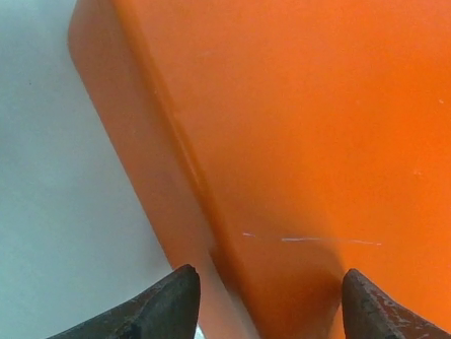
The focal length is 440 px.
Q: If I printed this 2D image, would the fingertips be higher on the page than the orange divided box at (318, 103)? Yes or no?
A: no
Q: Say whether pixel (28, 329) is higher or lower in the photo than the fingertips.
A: lower
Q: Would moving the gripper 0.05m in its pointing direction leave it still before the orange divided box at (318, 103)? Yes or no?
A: no
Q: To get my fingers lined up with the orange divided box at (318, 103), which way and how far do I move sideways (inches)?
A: 0.6in to the right
